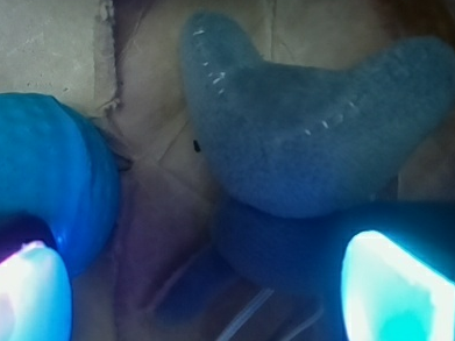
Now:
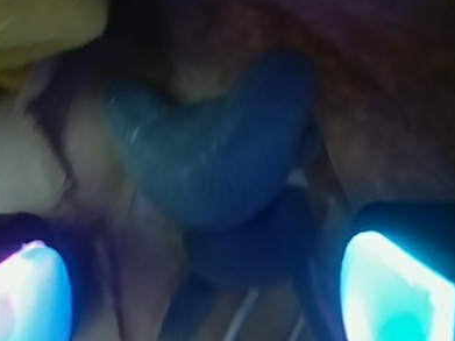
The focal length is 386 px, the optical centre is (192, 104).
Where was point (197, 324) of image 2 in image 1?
[198, 304]
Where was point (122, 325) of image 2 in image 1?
[116, 279]
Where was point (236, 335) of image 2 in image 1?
[233, 330]
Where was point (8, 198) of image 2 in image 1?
[36, 93]
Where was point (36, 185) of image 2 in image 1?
[73, 90]
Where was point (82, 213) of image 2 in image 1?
[114, 140]
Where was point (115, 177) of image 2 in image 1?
[166, 114]
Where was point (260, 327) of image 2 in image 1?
[260, 329]
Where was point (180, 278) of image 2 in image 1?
[198, 250]
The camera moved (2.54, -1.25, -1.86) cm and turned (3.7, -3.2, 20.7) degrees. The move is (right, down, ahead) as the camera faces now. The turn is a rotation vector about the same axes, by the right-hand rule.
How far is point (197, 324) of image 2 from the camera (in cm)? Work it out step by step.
Match in image 1: (198, 304)
Lens distortion: too large to triangulate
Estimated depth: about 11.5 cm
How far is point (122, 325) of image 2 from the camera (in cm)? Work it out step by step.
Match in image 1: (116, 279)
Lens distortion: too large to triangulate
Estimated depth: about 11.5 cm
